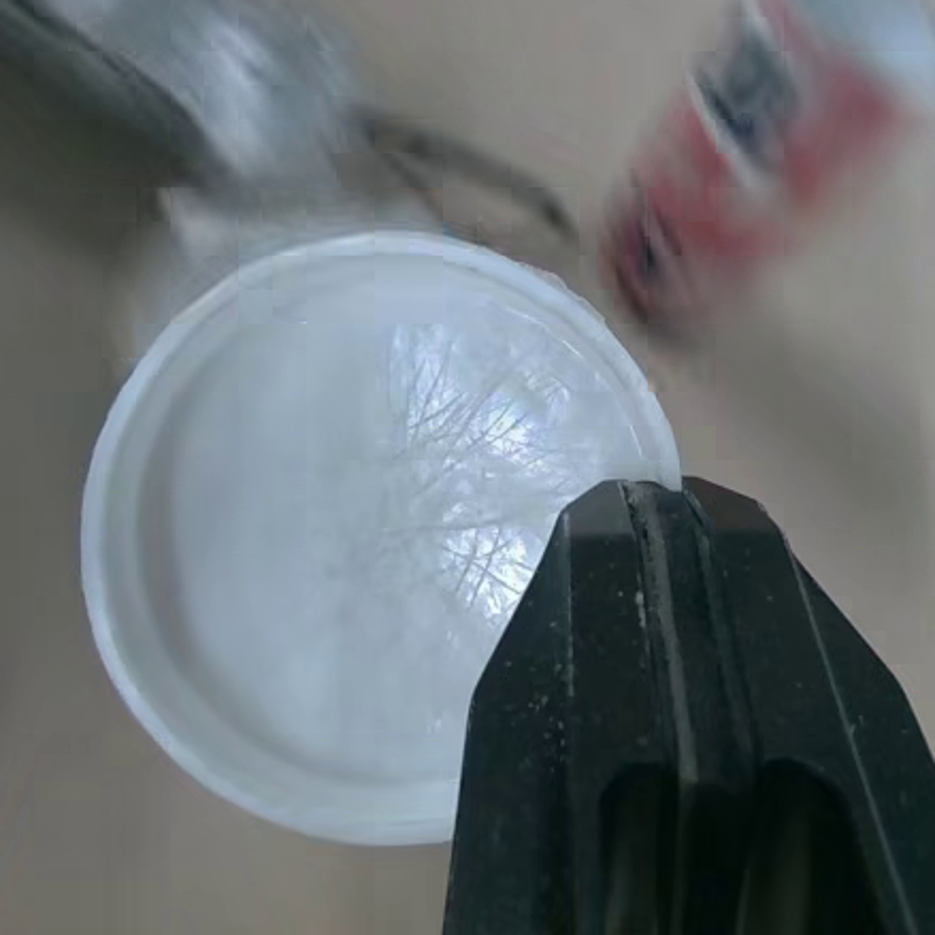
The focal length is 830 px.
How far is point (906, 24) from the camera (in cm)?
27.5
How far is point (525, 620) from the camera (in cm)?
7.0
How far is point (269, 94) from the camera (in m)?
0.25
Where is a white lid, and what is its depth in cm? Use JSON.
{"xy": [339, 458], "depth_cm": 11.3}
